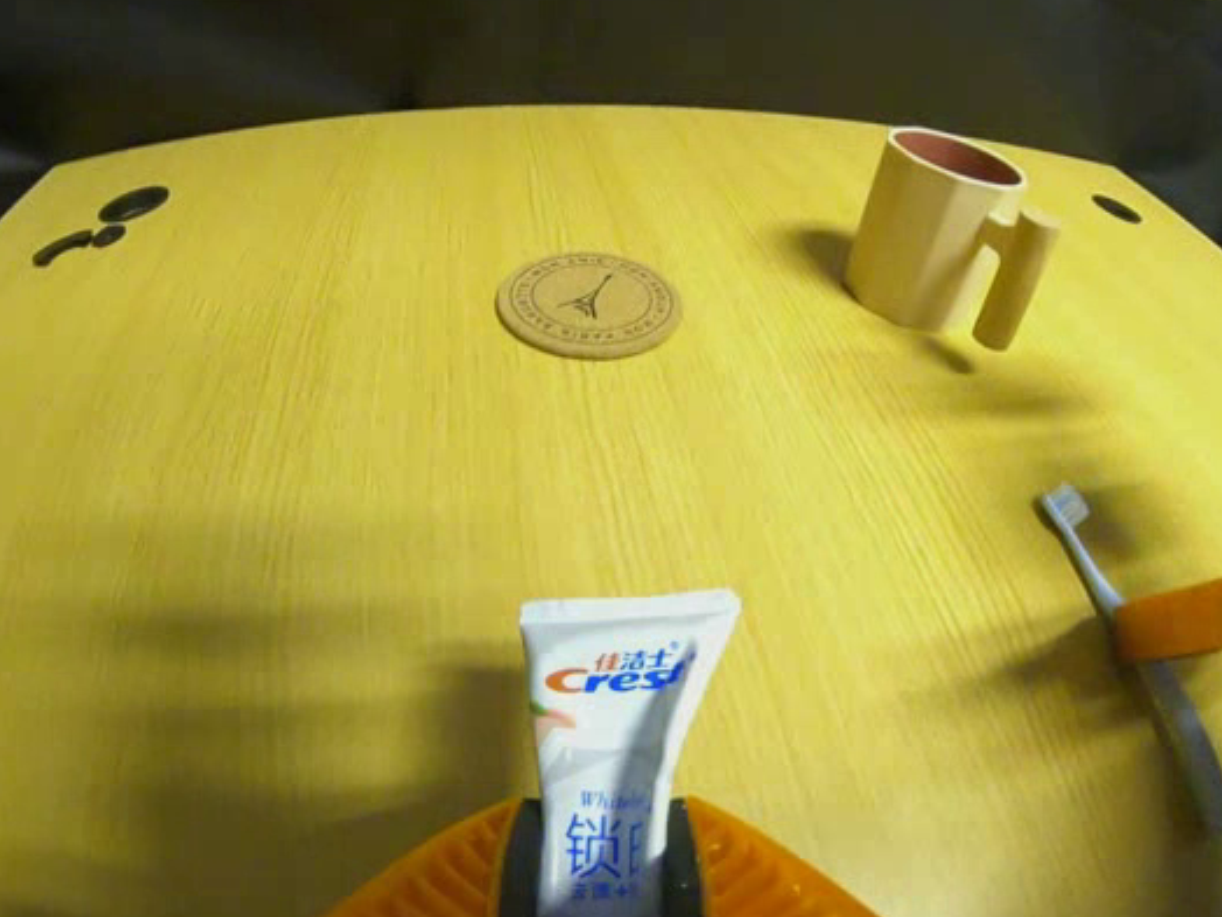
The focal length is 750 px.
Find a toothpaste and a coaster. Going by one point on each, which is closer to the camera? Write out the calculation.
Toothpaste: pixel (614, 771), depth ≈ 13.0 cm
Coaster: pixel (588, 306), depth ≈ 35.4 cm
Compare the depths: 13.0 < 35.4
Closer to the camera: toothpaste
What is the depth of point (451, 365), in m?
0.32
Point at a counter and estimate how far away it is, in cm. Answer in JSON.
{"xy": [241, 514], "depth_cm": 26.2}
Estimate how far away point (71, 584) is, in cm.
23.2
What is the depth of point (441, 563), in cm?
25.7
